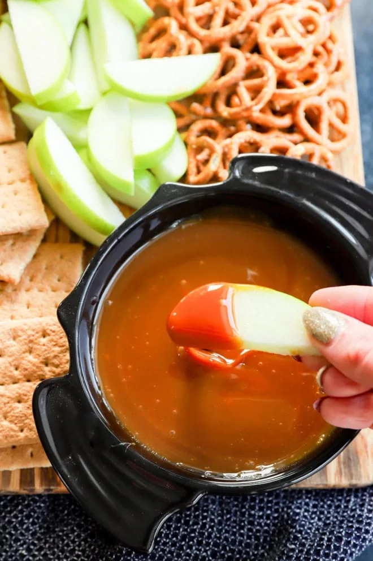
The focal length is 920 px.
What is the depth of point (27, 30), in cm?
45.1
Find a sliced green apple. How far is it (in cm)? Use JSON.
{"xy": [241, 320], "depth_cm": 36.3}
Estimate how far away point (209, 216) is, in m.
0.427
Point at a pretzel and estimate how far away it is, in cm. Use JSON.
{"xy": [290, 36], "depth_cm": 45.7}
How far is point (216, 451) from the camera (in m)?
0.397
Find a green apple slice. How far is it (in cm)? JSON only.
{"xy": [72, 185], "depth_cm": 43.9}
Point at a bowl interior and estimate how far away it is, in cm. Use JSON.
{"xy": [164, 220], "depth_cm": 41.9}
